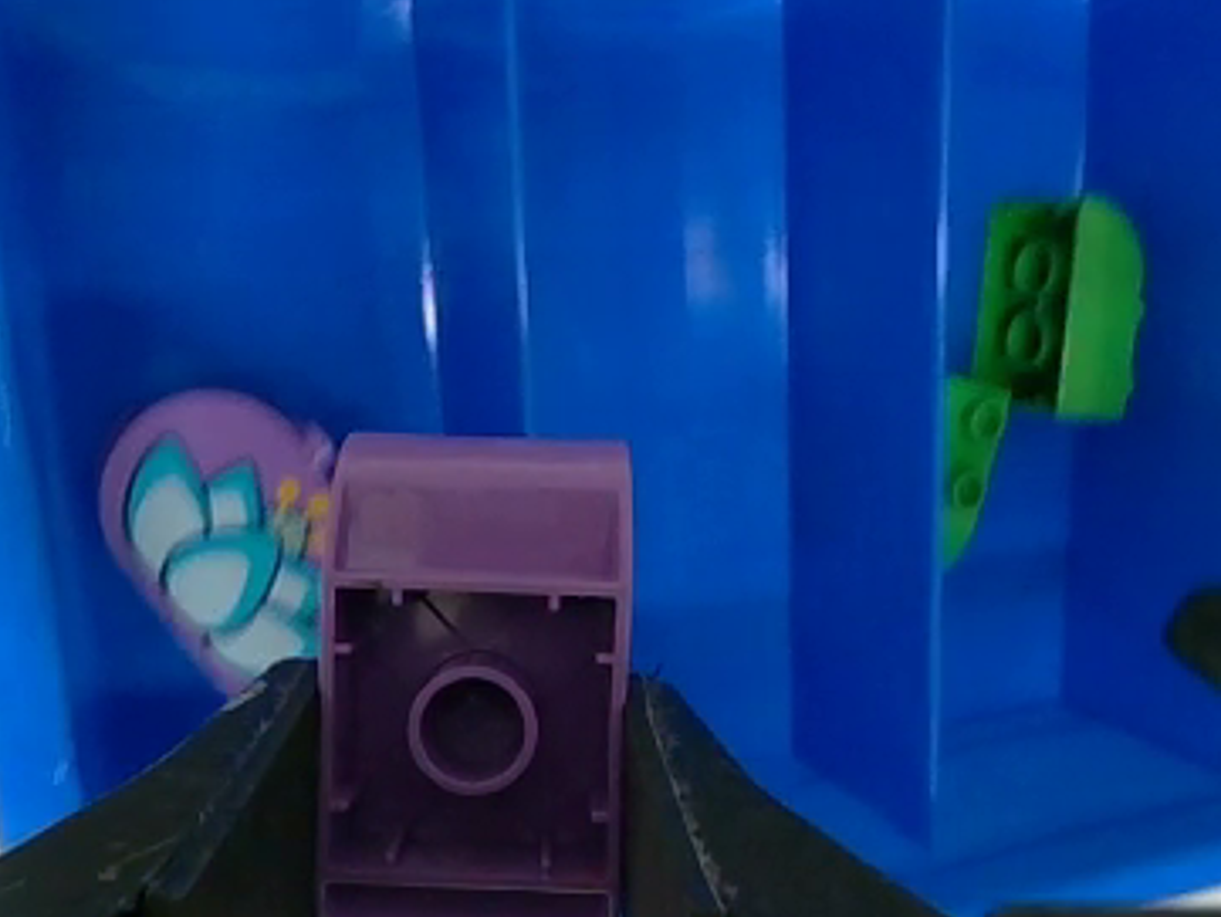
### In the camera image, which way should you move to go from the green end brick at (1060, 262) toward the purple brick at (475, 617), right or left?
left

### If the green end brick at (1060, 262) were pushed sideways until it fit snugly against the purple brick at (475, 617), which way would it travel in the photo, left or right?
left

